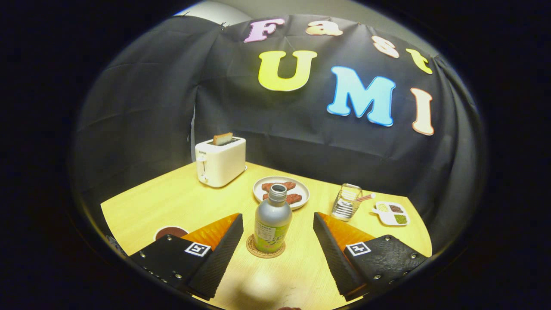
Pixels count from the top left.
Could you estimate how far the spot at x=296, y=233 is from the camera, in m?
0.294 meters
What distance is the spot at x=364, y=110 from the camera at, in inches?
18.5 inches
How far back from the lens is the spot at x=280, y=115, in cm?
62.9 centimeters
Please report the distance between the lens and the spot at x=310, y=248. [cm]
24.9 centimeters
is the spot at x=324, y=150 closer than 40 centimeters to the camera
nope
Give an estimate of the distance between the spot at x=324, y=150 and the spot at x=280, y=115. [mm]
272 millimeters
